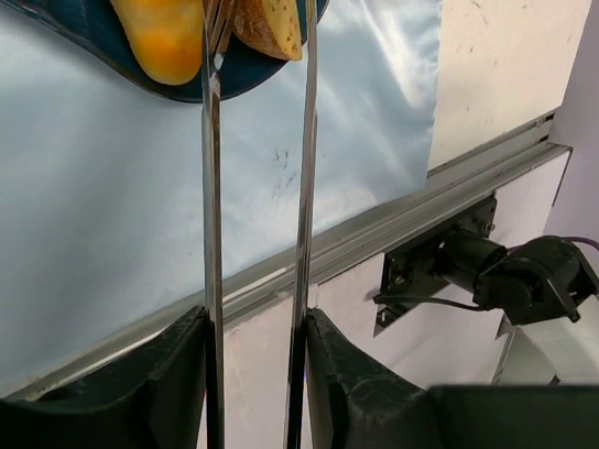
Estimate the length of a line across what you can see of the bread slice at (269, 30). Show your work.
Physical size ≈ 3.3 cm
Edges: (233, 30), (300, 30)
Size in the image = 300 − 233 = 67 px
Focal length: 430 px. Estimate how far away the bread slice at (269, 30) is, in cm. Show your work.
Depth = focal length × physical size / size in the image = 430 × 3.3 / 67 = 21.2 cm
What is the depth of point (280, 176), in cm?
31.7
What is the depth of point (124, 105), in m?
0.23
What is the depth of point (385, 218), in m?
0.43
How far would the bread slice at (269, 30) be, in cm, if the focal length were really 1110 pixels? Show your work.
Depth = focal length × physical size / size in the image = 1110 × 3.3 / 67 = 54.7 cm
